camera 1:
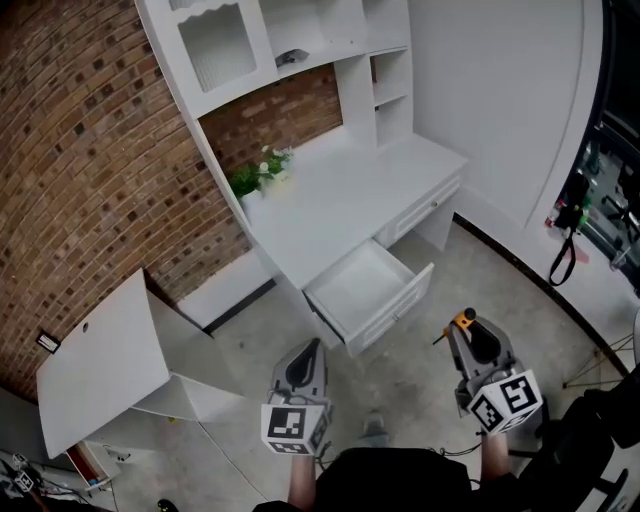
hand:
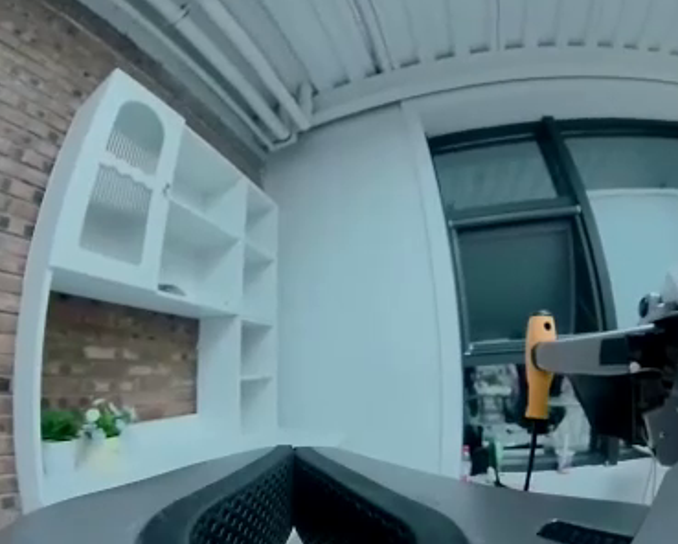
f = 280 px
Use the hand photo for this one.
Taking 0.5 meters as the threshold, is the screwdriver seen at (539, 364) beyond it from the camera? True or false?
False.
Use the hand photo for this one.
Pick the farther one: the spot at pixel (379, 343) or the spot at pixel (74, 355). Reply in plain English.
The spot at pixel (379, 343) is further.
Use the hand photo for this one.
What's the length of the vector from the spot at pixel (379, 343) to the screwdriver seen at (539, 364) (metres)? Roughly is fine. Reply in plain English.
~1.2 meters
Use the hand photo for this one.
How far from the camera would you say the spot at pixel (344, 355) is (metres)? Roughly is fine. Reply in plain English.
The camera is 1.4 meters from the spot at pixel (344, 355).
